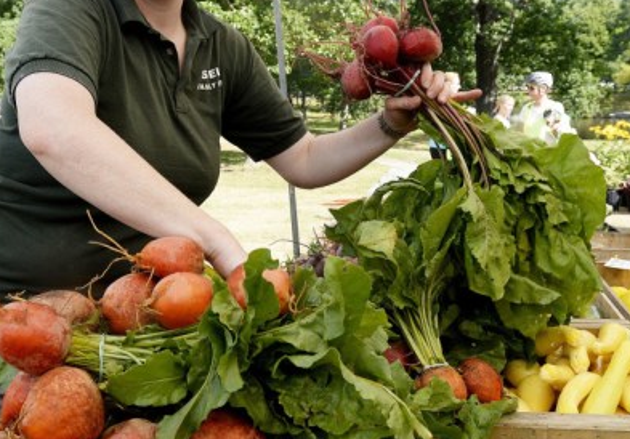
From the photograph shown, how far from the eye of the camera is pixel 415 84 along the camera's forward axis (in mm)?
1970

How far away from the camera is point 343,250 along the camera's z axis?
222 cm

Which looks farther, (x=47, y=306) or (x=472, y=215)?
(x=472, y=215)

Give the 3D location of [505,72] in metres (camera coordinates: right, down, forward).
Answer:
(7.30, -5.61, 27.32)

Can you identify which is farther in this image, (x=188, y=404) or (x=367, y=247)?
(x=367, y=247)

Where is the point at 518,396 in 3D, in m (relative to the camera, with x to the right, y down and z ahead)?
(0.61, 0.53, 2.16)

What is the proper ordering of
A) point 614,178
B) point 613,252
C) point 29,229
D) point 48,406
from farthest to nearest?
point 614,178
point 613,252
point 29,229
point 48,406

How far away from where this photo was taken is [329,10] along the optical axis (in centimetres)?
1816

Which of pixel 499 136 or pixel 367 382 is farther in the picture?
pixel 499 136

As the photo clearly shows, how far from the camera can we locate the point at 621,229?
7.52m

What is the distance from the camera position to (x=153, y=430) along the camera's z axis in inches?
44.9

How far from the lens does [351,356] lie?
124cm

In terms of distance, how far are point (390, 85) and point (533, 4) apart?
26177 mm

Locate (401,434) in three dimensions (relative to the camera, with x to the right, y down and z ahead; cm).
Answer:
(15, 36, 123)

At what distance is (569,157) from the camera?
80.7 inches

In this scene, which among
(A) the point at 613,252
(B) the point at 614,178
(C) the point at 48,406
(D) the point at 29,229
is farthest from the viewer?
(B) the point at 614,178

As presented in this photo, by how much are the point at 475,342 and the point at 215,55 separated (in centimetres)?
111

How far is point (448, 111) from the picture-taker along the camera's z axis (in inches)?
77.0

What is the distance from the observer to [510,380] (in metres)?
2.24

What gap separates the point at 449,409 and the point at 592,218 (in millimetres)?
759

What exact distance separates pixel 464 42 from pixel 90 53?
2508cm

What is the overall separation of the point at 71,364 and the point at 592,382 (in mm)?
1612

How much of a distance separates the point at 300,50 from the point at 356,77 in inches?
11.0
